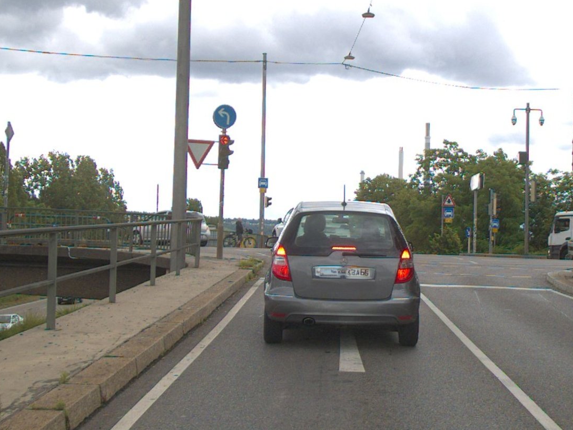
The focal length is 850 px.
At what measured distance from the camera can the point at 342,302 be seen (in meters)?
8.96

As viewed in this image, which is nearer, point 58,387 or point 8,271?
point 58,387

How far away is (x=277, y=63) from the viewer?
2053 inches

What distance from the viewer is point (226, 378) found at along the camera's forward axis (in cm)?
762

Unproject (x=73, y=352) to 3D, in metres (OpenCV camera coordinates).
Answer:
(-1.85, 1.14, 7.63)

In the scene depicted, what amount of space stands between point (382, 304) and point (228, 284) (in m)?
5.88

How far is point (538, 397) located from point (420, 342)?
8.00ft

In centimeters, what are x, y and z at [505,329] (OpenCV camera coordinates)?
(288, 144, 1103)

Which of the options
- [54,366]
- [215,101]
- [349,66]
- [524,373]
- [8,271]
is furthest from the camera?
[349,66]

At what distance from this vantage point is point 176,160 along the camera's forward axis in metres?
18.8

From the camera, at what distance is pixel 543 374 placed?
7.94 m

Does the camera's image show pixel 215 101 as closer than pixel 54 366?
No

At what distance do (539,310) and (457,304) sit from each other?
1331mm

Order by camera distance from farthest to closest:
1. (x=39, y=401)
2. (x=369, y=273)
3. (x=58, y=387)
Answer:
(x=369, y=273)
(x=58, y=387)
(x=39, y=401)

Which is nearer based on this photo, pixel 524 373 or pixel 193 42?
pixel 524 373

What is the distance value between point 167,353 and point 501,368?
3292mm

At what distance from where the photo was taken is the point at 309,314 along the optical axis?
8.90 m

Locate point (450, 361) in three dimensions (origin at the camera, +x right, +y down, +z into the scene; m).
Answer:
(1.66, 1.42, 8.55)

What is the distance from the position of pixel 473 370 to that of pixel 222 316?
4595 mm

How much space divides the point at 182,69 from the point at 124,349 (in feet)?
38.9

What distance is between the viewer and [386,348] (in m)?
9.22

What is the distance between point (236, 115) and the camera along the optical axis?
74.2 feet

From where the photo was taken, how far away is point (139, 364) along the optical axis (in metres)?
7.38
